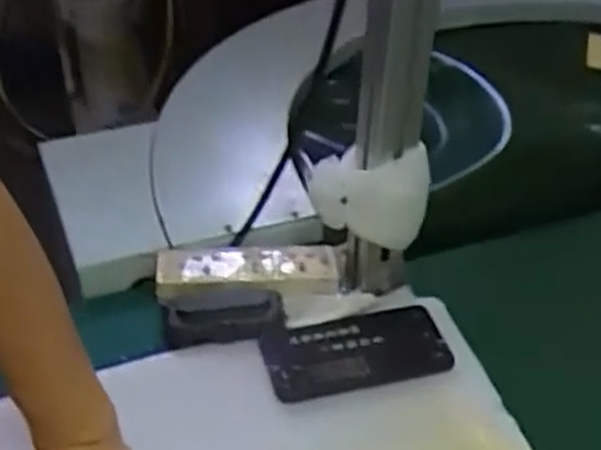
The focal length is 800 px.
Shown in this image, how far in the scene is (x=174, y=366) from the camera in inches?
26.88

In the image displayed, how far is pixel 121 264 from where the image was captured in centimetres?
77.2

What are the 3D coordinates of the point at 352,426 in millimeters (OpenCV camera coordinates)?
(41, 160, 630)

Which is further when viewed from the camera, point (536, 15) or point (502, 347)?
point (536, 15)

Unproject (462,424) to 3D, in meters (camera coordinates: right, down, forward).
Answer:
(0.128, 0.158, 0.629)

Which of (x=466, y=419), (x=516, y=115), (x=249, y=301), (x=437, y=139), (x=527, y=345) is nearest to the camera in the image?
(x=466, y=419)

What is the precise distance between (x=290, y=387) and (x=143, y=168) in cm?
46.8

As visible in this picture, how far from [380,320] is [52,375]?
32.2cm

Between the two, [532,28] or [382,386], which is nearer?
[382,386]

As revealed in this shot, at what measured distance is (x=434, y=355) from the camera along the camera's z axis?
0.685 meters

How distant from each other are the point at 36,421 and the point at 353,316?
0.301m

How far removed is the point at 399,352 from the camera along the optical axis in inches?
27.04

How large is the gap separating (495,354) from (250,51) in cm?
57.8

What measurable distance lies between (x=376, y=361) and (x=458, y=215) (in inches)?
11.24

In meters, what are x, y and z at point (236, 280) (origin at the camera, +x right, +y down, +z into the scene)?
(-0.061, 0.053, 0.759)

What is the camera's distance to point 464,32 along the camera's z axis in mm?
1364

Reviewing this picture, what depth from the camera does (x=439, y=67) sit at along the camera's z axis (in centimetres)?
118.4

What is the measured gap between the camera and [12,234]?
0.488m

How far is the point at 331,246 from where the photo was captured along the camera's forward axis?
2.646ft

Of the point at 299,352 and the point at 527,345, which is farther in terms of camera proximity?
the point at 527,345

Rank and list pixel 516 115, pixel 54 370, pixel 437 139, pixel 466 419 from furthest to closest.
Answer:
pixel 516 115 > pixel 437 139 > pixel 466 419 > pixel 54 370

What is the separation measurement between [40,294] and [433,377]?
33.9cm

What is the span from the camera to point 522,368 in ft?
2.884
